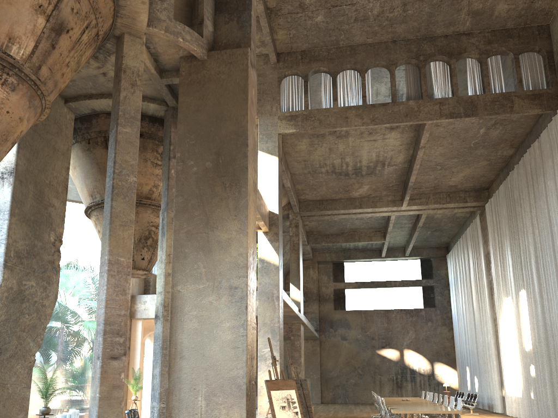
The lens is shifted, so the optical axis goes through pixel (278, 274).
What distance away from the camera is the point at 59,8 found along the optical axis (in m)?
5.36

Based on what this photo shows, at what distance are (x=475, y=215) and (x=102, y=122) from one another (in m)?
18.6

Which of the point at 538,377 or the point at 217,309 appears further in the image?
the point at 538,377

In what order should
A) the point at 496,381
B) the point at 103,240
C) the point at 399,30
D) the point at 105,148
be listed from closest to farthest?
the point at 103,240
the point at 105,148
the point at 399,30
the point at 496,381

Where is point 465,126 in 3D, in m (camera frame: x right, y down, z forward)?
(5.96, -4.70, 15.28)

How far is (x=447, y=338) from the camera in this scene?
28.5 metres

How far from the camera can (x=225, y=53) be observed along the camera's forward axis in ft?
24.0

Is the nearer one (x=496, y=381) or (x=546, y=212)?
(x=546, y=212)

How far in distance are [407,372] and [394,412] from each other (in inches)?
699

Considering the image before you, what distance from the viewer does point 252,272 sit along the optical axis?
22.4 ft

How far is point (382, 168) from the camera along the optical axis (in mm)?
18356

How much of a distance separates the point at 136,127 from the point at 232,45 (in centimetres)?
220

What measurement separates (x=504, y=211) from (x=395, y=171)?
14.1 feet

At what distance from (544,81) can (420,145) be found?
3.78 meters

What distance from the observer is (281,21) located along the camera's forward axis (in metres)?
13.7

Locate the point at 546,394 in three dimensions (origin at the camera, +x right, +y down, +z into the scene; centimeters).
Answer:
(820, 370, 1466)

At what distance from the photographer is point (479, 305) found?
21949 mm

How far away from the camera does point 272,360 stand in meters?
6.47

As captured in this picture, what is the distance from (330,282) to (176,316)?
24.2 meters

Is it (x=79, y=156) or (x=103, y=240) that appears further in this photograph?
(x=79, y=156)

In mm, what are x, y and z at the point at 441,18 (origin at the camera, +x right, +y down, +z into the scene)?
(4641, -7298, 13665)

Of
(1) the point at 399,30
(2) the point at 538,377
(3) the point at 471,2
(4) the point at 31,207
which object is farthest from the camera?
(2) the point at 538,377

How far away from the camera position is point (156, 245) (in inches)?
381
